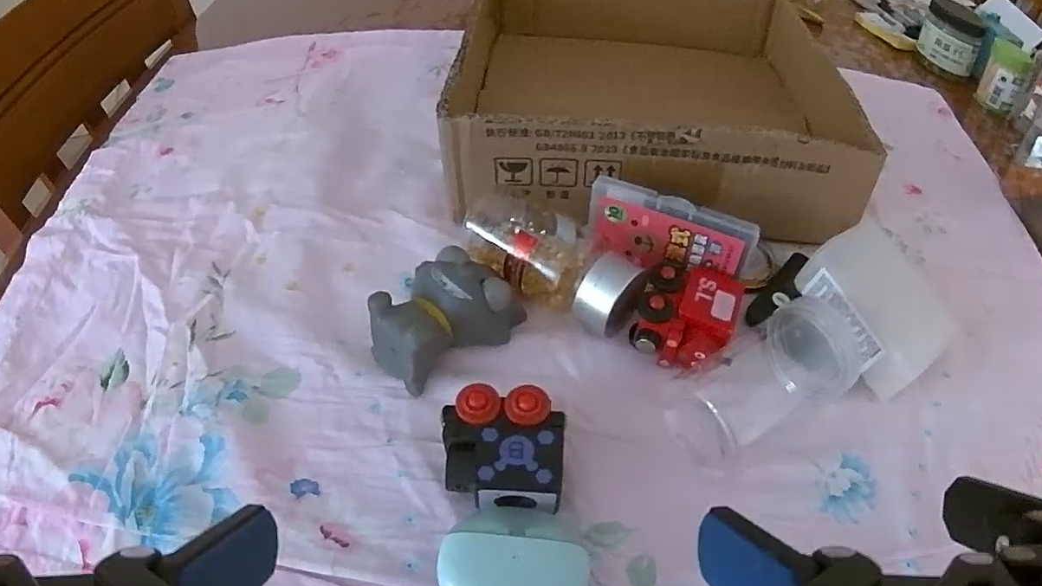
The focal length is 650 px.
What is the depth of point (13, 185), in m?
0.442
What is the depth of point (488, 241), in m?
0.327
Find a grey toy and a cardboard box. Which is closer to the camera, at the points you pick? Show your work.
Grey toy: at (460, 303), depth ~ 29.6 cm
Cardboard box: at (705, 95), depth ~ 44.4 cm
Comparison: 29.6 < 44.4
Answer: grey toy
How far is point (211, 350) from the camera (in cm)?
32.2
